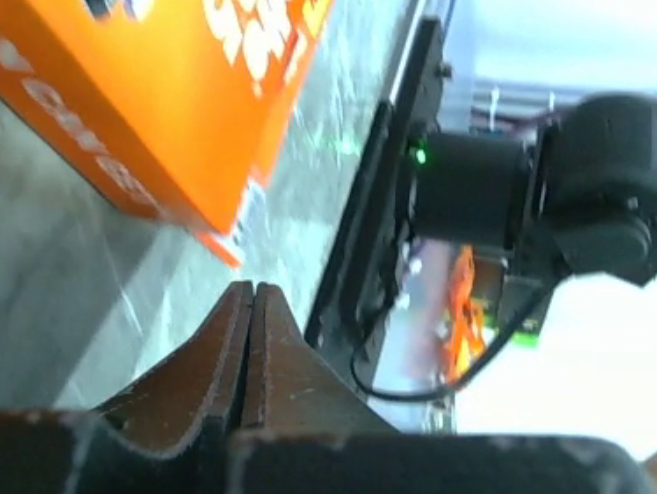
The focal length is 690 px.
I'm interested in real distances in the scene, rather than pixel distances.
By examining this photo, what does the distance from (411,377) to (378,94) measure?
0.301m

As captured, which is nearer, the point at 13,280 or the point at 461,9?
the point at 13,280

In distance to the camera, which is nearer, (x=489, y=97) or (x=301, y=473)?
(x=301, y=473)

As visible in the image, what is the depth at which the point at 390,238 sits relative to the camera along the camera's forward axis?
1.199 feet

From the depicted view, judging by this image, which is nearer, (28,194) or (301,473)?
(301,473)

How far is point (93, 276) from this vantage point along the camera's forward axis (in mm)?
139

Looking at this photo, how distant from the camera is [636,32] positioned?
64.2 centimetres

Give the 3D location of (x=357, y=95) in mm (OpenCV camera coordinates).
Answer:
(13, -68, 308)

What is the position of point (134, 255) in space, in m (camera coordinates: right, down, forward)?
(-0.044, 0.002, 0.152)

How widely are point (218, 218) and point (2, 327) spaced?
0.044m

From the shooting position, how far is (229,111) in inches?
5.20

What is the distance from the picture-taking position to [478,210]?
1.170 ft

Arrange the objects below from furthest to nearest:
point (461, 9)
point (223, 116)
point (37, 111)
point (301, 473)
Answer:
point (461, 9) → point (223, 116) → point (37, 111) → point (301, 473)

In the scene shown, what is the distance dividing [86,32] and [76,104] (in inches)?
0.56

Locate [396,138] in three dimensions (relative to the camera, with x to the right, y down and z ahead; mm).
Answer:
(35, -58, 363)

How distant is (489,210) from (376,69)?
0.300 feet

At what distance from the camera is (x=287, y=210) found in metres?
0.243

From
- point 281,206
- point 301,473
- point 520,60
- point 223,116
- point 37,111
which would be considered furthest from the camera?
point 520,60

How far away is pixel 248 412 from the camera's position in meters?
0.082

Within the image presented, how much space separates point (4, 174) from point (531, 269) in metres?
0.295

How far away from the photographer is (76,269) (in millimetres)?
133

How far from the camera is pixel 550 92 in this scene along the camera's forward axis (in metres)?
0.719

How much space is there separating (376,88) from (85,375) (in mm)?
235
